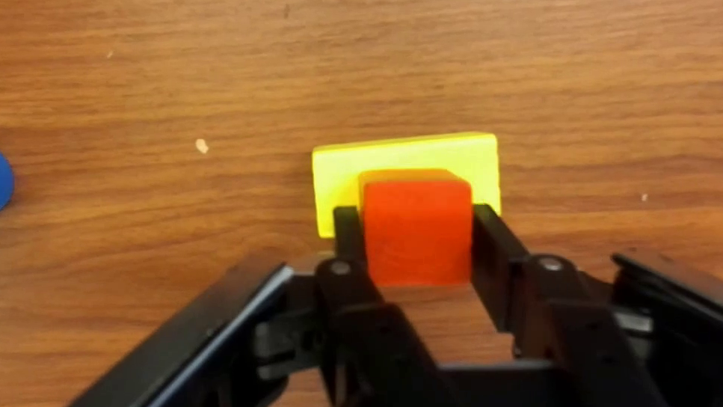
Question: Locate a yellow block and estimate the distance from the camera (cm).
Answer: 405,152, 17.7 cm

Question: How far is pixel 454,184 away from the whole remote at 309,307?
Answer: I can't see the whole remote here.

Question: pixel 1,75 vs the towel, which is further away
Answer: I'd need a view that shows the towel, and this one doesn't.

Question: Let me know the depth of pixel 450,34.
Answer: The camera depth at pixel 450,34 is 20.0 cm.

